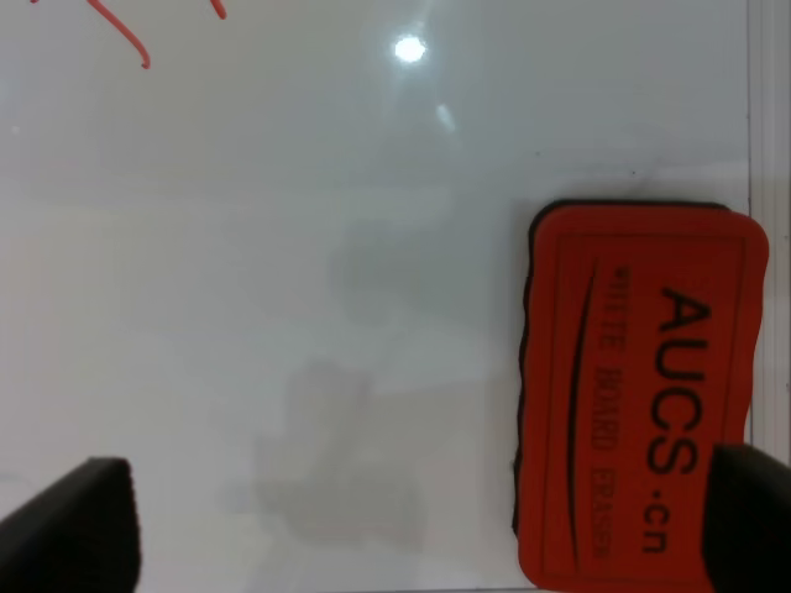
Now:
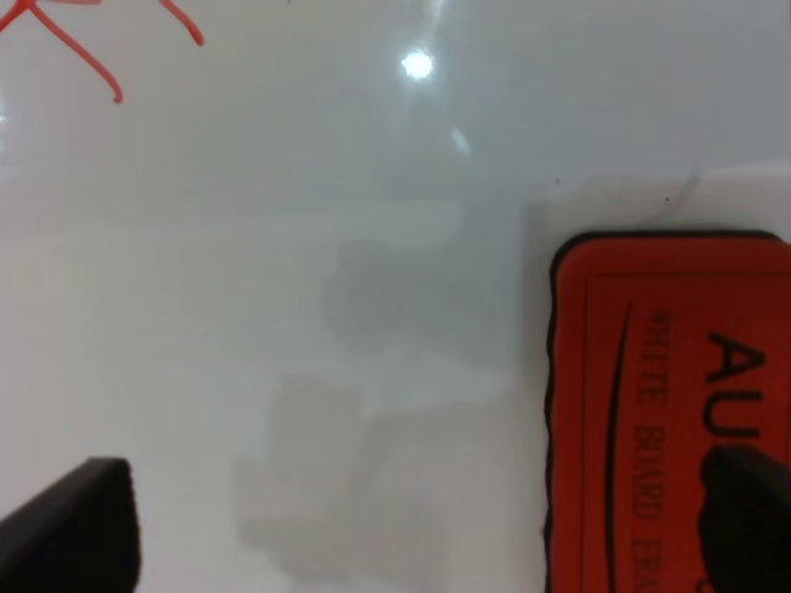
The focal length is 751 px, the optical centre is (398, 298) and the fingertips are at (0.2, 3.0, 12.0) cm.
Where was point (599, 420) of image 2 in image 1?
[565, 365]
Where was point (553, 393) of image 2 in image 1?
[527, 342]
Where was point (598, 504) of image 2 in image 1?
[562, 438]
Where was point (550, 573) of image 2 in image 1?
[518, 503]
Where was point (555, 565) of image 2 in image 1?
[522, 494]
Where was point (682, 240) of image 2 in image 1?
[643, 208]
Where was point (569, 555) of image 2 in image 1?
[534, 484]
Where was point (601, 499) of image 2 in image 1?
[564, 434]
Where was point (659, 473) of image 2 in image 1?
[615, 410]
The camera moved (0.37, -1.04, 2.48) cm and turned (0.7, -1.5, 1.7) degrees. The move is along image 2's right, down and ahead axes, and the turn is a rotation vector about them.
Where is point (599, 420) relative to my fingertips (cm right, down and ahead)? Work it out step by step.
Match in image 1: (565, 365)
Lens distortion: small
Corrected for the turn = (565, 365) rotated by (-0.7, 1.5, -1.7) degrees = (588, 369)
Disparity in y = 369 - 420 = -51 px
Pixels from centre = 369 - 298 = 71 px
Depth = (focal length × move down - pixels from centre × move ahead) / disparity = (751 × (-1.04) - 71 × 2.48) / (-51) = (-781.04 - 176.08) / (-51) = -957.12 / (-51) = 18.8 cm
Right of the camera = (x - centre x) × depth / focal length = (599 - 398) × 18.8 / 751 = 5.0 cm
Down from the camera = (y - centre y) × depth / focal length = (420 - 298) × 18.8 / 751 = 3.1 cm
Offset = (right, down, depth) - fingertips = (5.0, 3.1, 18.8) - (0.2, 3.0, 12.0) = (4.8, 0.1, 6.8) cm
Between the fingers? no
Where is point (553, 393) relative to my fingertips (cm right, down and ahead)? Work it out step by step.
Match in image 1: (527, 342)
Lens distortion: small
Corrected for the turn = (527, 342) rotated by (-0.7, 1.5, -1.7) degrees = (549, 347)
Disparity in y = 347 - 393 = -46 px
Pixels from centre = 347 - 298 = 49 px
Depth = (focal length × move down - pixels from centre × move ahead) / disparity = (751 × (-1.04) - 49 × 2.48) / (-46) = (-781.04 - 121.52) / (-46) = -902.56 / (-46) = 19.6 cm
Right of the camera = (x - centre x) × depth / focal length = (553 - 398) × 19.6 / 751 = 4.0 cm
Down from the camera = (y - centre y) × depth / focal length = (393 - 298) × 19.6 / 751 = 2.5 cm
Offset = (right, down, depth) - fingertips = (4.0, 2.5, 19.6) - (0.2, 3.0, 12.0) = (3.8, -0.5, 7.6) cm
Between the fingers? no
